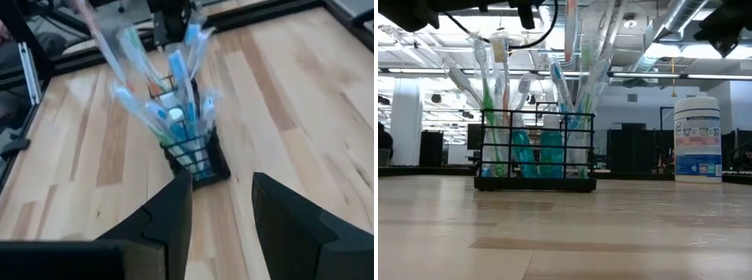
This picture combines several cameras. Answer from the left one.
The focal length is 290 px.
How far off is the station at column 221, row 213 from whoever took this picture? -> Looks like 388 millimetres.
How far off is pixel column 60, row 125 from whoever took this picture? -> Looks like 614 millimetres.
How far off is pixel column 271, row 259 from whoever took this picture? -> Looks like 85 millimetres.
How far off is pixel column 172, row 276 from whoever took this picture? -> Looks like 68 millimetres.
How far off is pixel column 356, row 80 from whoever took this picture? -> Looks like 493 millimetres.
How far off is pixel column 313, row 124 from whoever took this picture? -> Looks like 451 millimetres.
